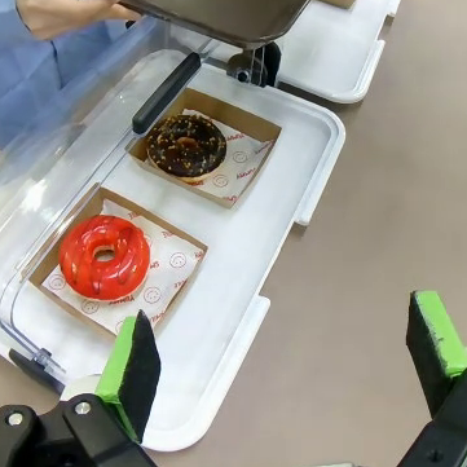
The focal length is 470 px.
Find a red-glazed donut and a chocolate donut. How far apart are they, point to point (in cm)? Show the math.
Red-glazed donut: at (108, 280), depth ~ 42.5 cm
Chocolate donut: at (185, 144), depth ~ 54.5 cm
Gap in the image plane ~ 14.9 cm
Depth gap = 54.5 - 42.5 = 12.0 cm
Distance = sqrt(gap in the image plane**2 + depth gap**2) = sqrt(14.9**2 + 12.0**2) = 19.1 cm
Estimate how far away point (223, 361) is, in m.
0.409
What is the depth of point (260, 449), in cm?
38.5
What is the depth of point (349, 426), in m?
0.405
